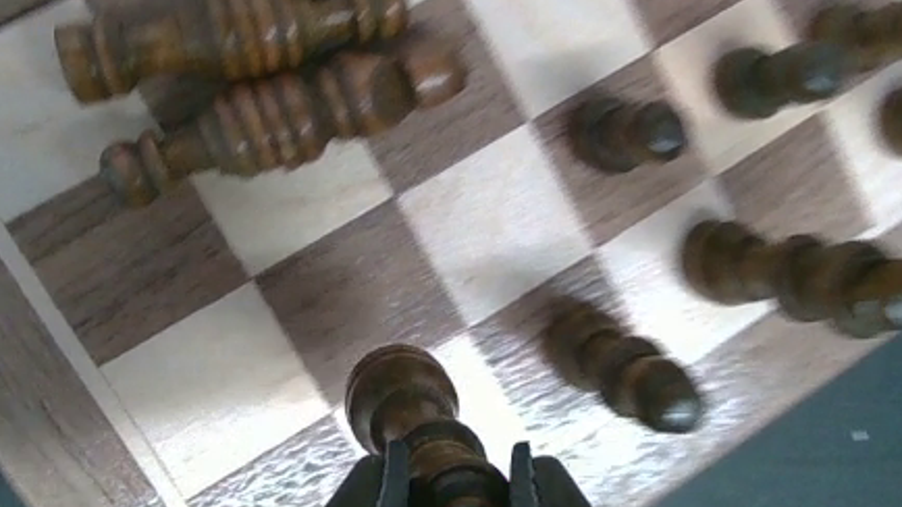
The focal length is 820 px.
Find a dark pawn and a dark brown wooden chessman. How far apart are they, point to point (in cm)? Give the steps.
Dark pawn: pixel (612, 364), depth ≈ 14.0 cm
Dark brown wooden chessman: pixel (849, 283), depth ≈ 12.9 cm
Offset across the image ≈ 3.8 cm
Depth offset = 14.0 − 12.9 = 1.1 cm
Distance = √(offset across the image² + depth offset²) = √(3.8² + 1.1²) = 4.0 cm
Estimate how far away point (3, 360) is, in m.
0.14
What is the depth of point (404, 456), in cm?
9.1
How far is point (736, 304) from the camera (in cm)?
16.8
